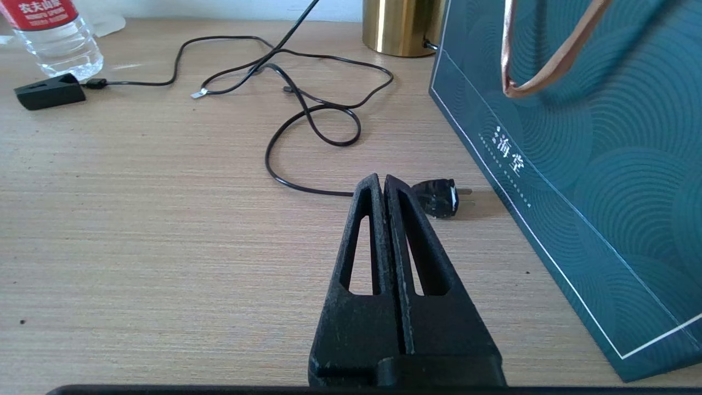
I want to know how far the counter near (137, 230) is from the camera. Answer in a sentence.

The counter near (137, 230) appears at a camera distance of 268 millimeters.

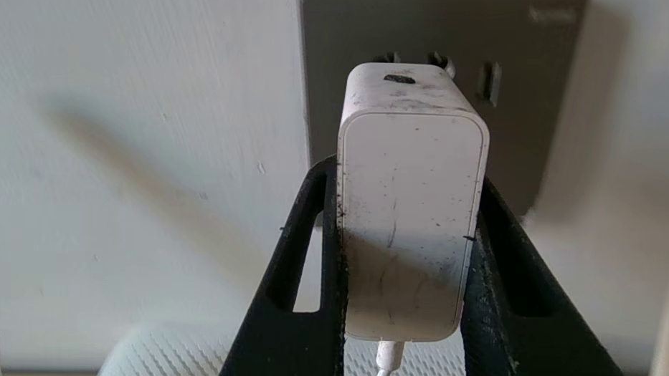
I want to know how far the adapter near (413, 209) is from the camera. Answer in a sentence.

The adapter near (413, 209) appears at a camera distance of 95 millimeters.

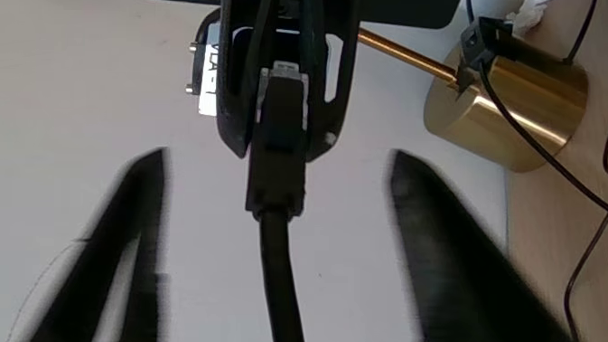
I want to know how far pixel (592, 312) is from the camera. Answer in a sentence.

Pixel (592, 312) appears at a camera distance of 479 millimeters.

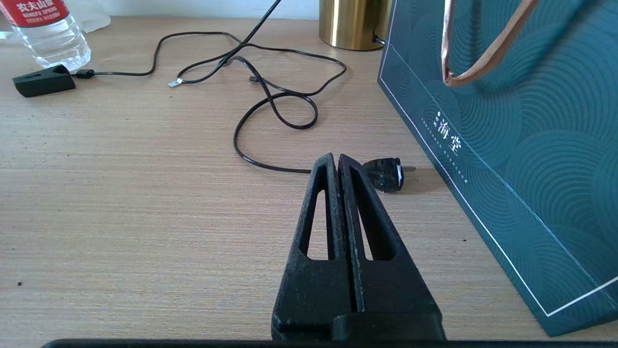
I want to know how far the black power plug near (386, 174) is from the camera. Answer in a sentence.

The black power plug near (386, 174) appears at a camera distance of 269 millimeters.

